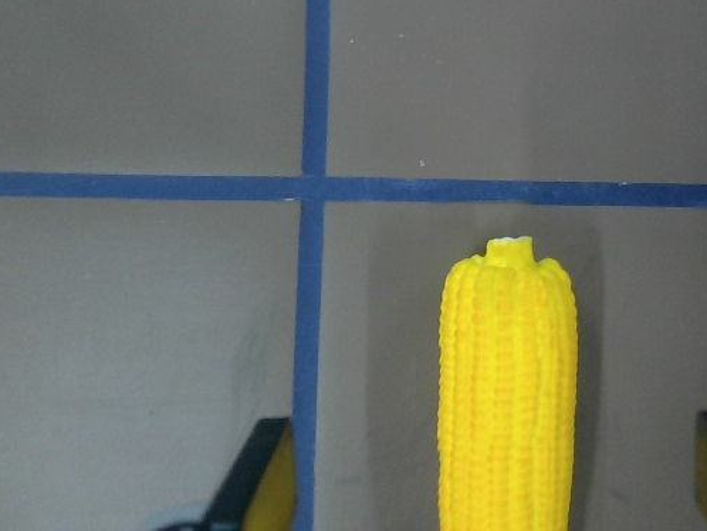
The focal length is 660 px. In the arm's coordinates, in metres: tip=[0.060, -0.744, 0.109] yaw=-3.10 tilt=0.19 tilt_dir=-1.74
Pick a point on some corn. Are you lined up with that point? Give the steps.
Corn: pixel (510, 314)
Going straight down, the gripper lands at: (470, 374)
Offset right in the image ~ 0.014 m
Offset up in the image ~ 0.020 m
Image right, in the arm's axes = (cos(yaw), sin(yaw)) = (cos(-3.10), sin(-3.10)) = (-0.999, -0.042)
Image up, in the arm's axes = (-sin(yaw), cos(yaw)) = (0.042, -0.999)
Move = offset right * image right + offset up * image up = 0.014 * (-0.999, -0.042) + 0.020 * (0.042, -0.999) = (-0.013, -0.021) m
New position = tip + move = (0.060, -0.744) + (-0.013, -0.021) = (0.047, -0.765) m
Length of the move = sqrt((-0.013)**2 + (-0.021)**2) = 0.025 m
Lined up (within 0.02 m)? 0.025 >= 0.02, so no
